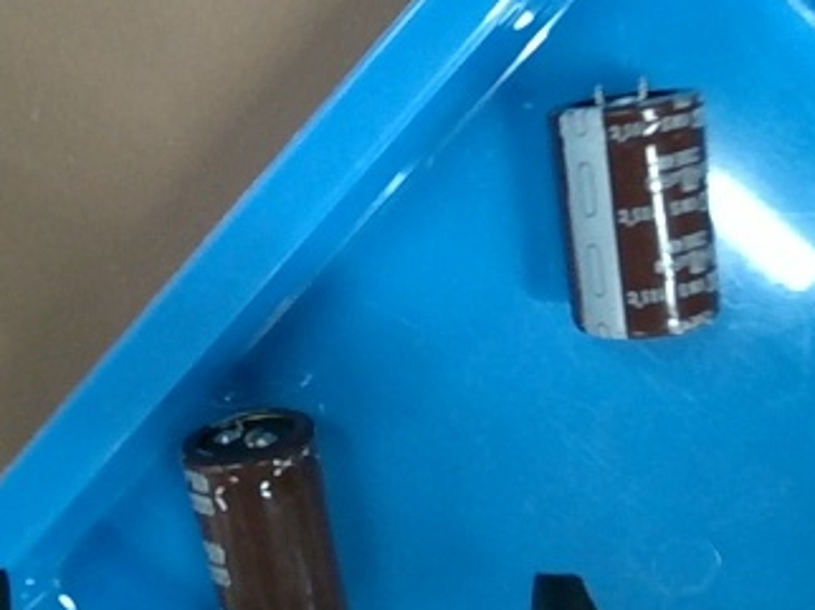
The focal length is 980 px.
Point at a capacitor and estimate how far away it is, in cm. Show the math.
Location: (254, 469)
Endpoints: (213, 576), (335, 552)
Size in pixels = √((335 − 213)² + (576 − 552)²) = 124 px
True size ≈ 2.6 cm
Distance from the camera = focal length × true size / size in pixels = 980 × 2.6 / 124 = 20.5 cm
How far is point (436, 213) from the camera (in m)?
0.215
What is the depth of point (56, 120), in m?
0.215
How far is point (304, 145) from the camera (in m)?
0.182
